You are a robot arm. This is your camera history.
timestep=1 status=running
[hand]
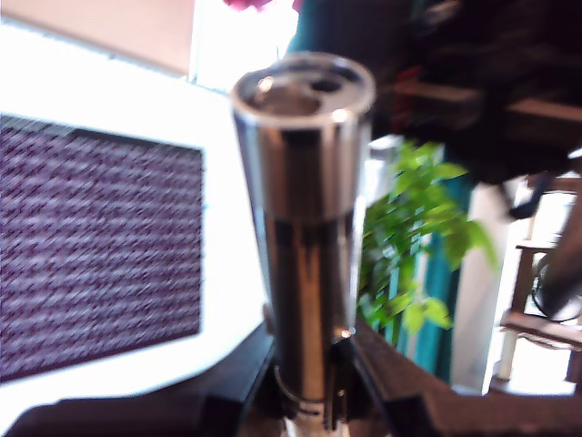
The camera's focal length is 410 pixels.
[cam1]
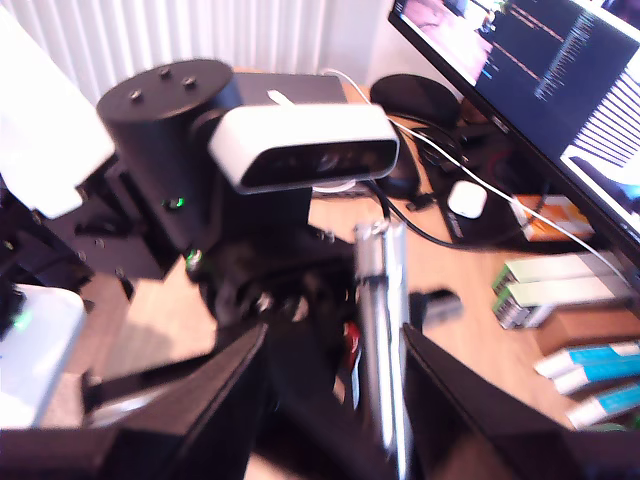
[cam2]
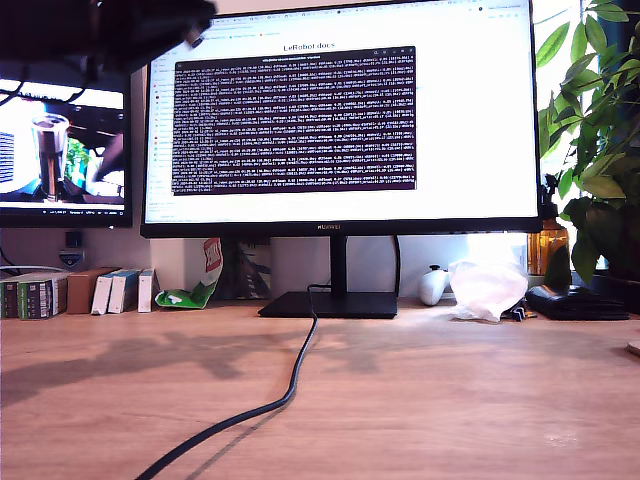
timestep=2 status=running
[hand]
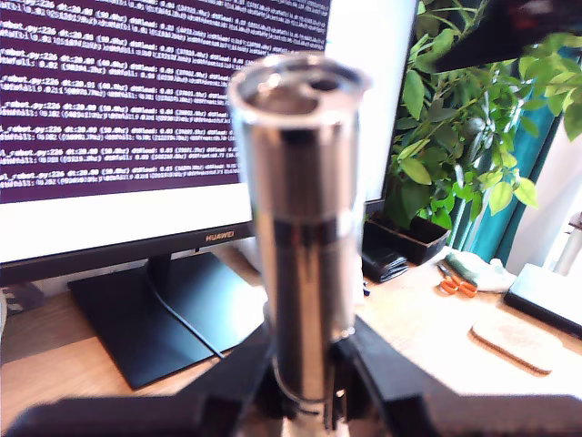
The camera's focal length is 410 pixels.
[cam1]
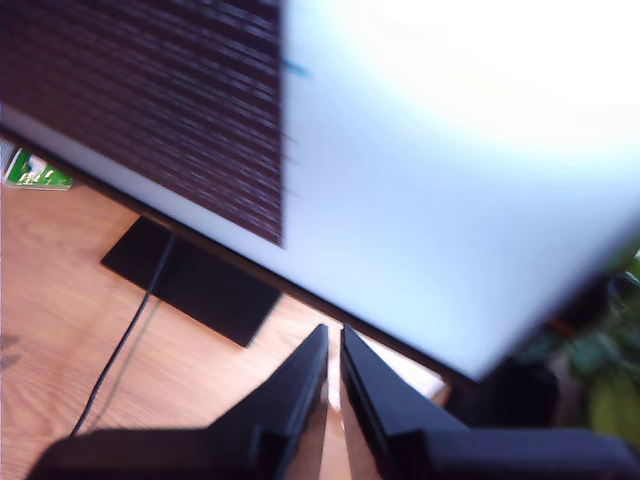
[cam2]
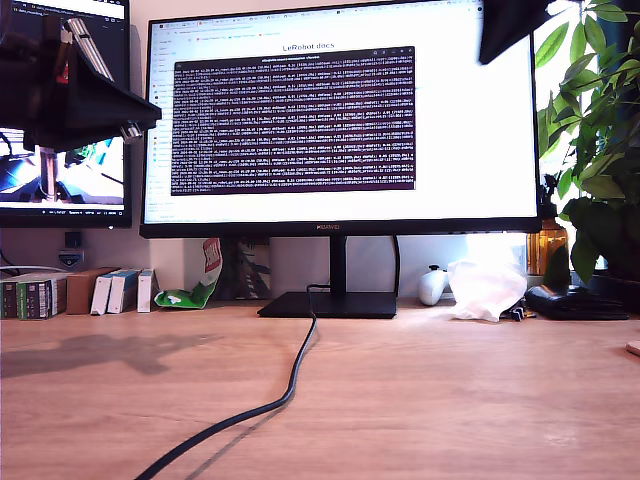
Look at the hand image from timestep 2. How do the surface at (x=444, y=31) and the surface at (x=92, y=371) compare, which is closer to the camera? surface at (x=92, y=371)
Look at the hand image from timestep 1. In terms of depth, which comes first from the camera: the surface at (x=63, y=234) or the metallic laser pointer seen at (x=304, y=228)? metallic laser pointer seen at (x=304, y=228)
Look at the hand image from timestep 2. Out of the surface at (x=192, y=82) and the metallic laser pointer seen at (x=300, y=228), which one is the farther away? surface at (x=192, y=82)
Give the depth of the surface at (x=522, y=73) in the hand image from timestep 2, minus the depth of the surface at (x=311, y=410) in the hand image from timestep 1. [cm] 58.1
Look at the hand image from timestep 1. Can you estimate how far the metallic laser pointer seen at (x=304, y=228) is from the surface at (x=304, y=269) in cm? 0.9
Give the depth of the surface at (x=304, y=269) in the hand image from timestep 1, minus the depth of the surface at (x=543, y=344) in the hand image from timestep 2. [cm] -46.5
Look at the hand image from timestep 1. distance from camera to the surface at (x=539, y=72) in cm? 12.7
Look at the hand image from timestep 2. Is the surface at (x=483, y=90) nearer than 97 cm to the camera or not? Yes.
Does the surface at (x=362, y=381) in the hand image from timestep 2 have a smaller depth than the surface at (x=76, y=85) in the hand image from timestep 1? Yes.
